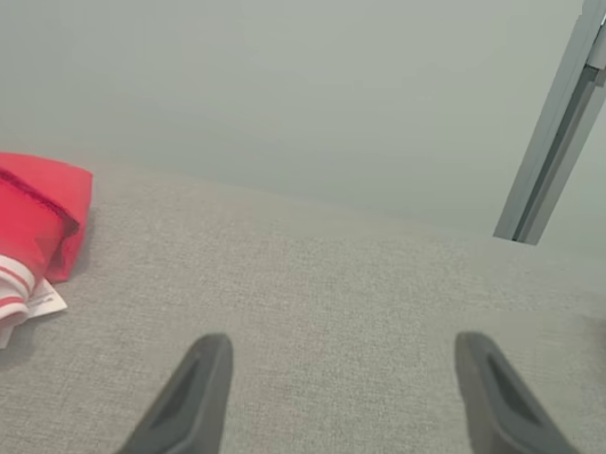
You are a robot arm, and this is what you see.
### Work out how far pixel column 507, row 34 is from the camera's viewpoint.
It's 25.3 inches away.

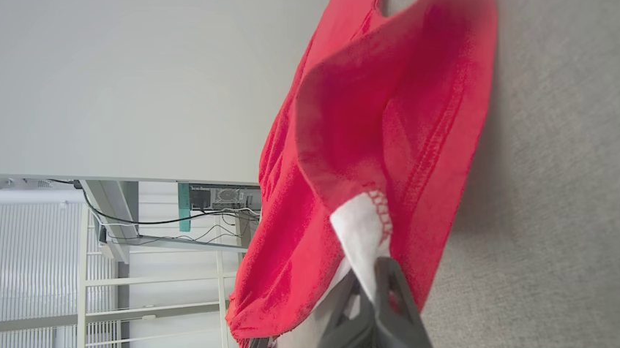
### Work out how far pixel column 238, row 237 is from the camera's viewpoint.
It's 69.3 inches away.

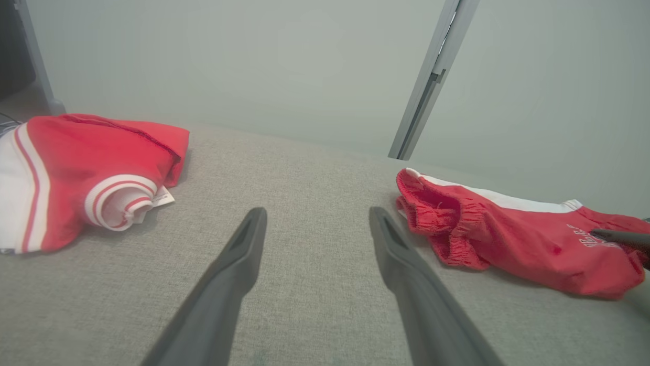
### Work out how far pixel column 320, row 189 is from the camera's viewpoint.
It's 12.1 inches away.

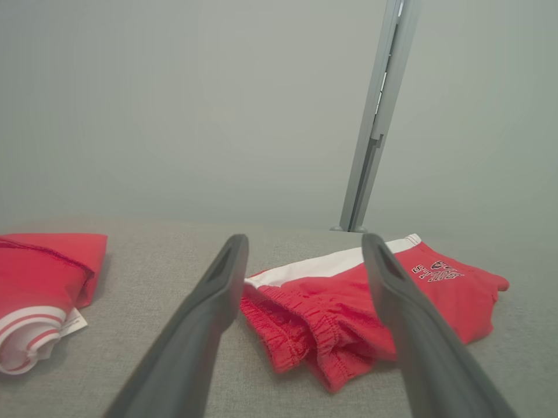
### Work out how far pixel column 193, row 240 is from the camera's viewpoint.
It's 16.0 inches away.

